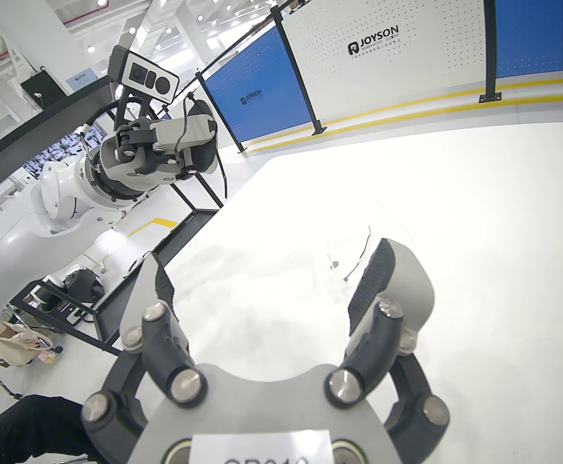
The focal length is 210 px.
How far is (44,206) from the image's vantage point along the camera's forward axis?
0.243 m

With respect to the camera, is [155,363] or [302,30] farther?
[302,30]

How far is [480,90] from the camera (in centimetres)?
131.8

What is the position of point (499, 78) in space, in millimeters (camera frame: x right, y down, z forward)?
(1402, -947, 1179)

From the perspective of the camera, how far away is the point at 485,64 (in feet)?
3.773

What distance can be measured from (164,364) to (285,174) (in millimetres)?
553

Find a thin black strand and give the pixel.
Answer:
(362, 254)

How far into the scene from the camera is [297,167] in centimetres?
57.6

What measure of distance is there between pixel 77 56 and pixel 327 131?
95.34 inches

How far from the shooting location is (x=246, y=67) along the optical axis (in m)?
1.915

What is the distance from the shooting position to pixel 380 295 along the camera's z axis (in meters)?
0.077

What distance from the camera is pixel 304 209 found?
43.1cm

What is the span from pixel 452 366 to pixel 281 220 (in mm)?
329

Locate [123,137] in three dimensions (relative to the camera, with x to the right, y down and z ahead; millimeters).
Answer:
(-123, -75, 171)

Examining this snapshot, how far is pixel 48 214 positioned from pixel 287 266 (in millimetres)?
317

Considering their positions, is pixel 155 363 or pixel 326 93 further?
pixel 326 93

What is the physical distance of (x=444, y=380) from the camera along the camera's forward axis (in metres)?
0.171

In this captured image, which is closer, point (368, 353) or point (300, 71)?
point (368, 353)
